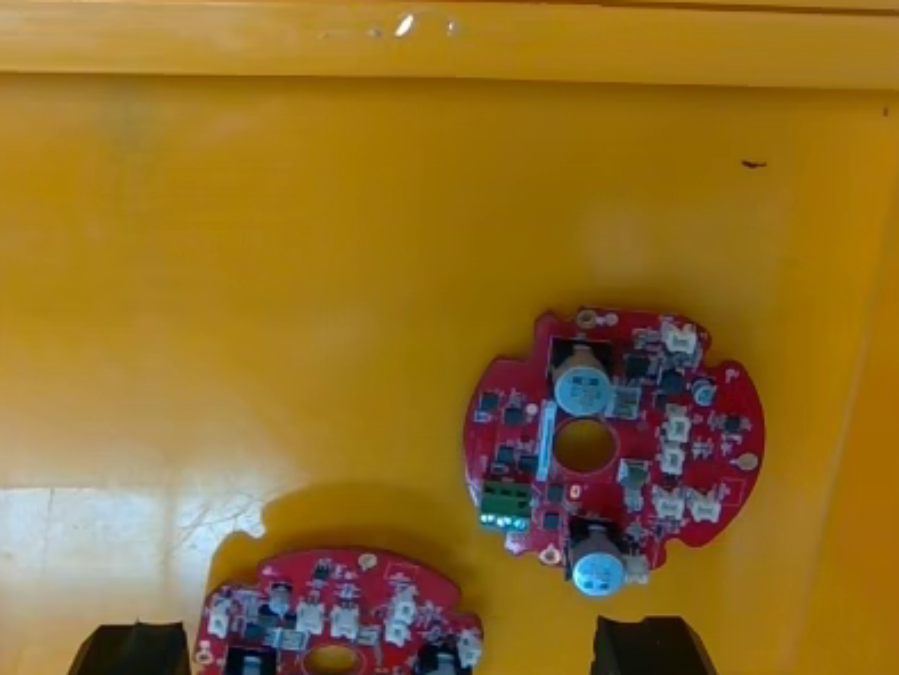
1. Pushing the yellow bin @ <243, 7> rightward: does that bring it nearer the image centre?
Yes.
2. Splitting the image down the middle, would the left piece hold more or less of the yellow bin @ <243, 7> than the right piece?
More.
